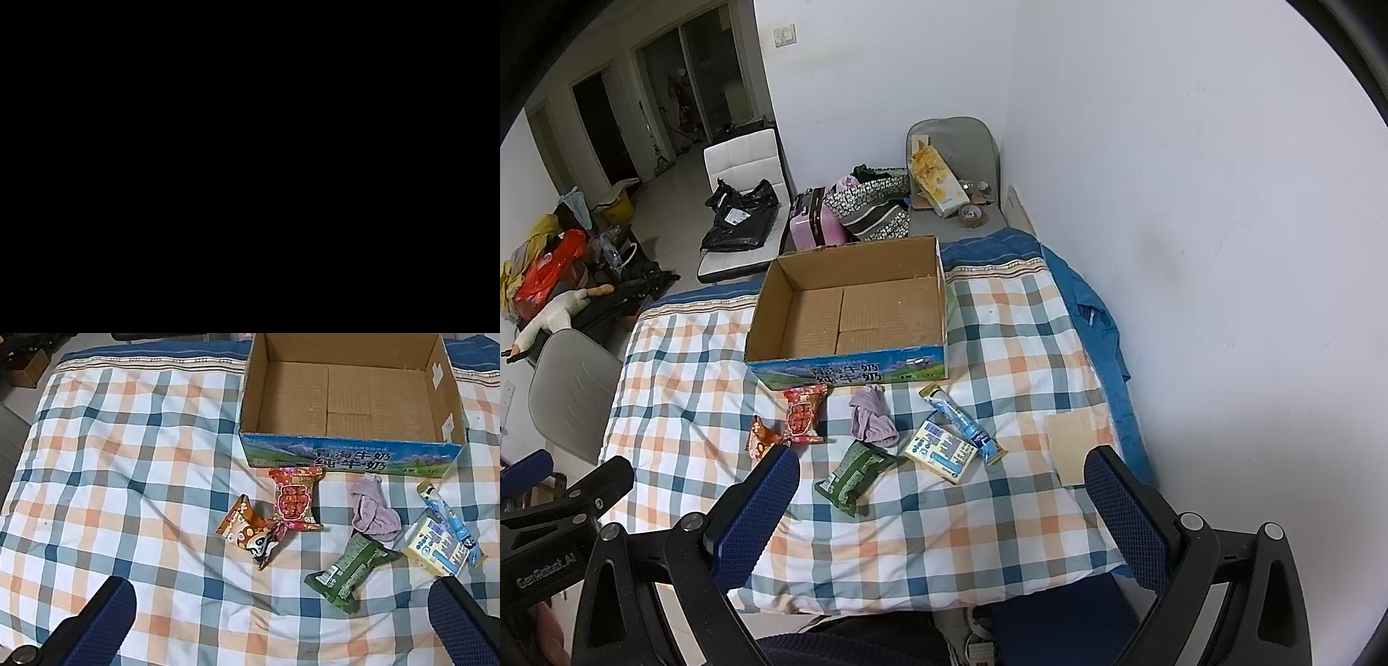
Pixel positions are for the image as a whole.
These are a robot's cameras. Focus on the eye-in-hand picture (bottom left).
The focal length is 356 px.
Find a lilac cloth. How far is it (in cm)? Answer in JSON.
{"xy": [374, 512], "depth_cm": 51.4}
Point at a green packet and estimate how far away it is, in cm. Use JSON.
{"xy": [348, 572], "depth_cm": 47.4}
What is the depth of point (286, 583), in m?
0.502
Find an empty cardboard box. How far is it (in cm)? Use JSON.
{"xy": [446, 382], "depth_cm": 55.3}
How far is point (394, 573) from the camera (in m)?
0.508
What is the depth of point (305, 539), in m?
0.532
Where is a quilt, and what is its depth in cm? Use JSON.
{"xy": [140, 451], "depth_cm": 60.2}
